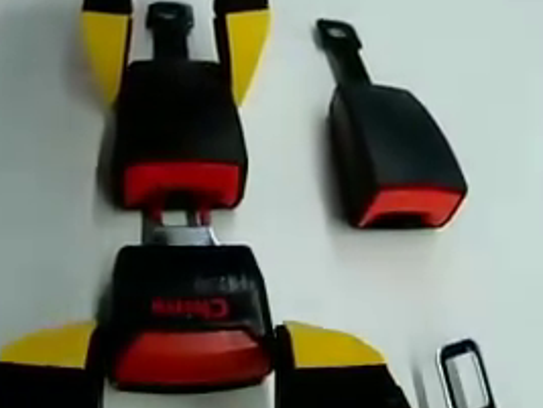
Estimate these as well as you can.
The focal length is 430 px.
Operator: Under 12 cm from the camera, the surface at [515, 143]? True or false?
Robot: false
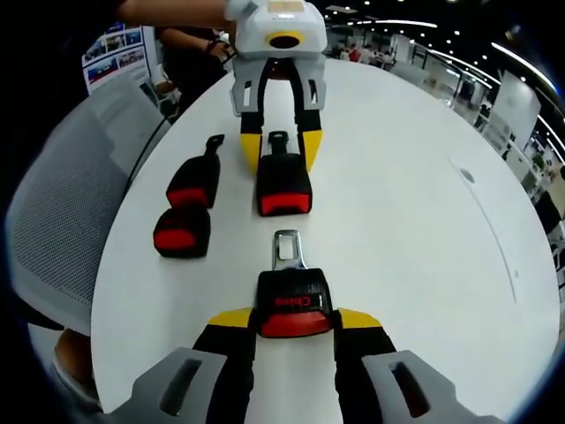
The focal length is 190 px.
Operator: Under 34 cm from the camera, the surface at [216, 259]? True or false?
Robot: true
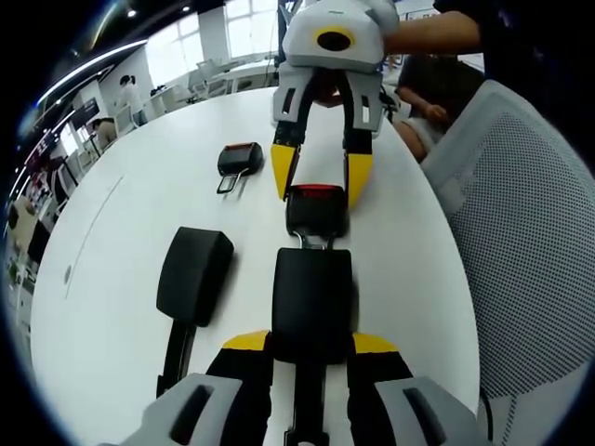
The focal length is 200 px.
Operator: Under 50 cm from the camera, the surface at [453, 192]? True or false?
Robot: true
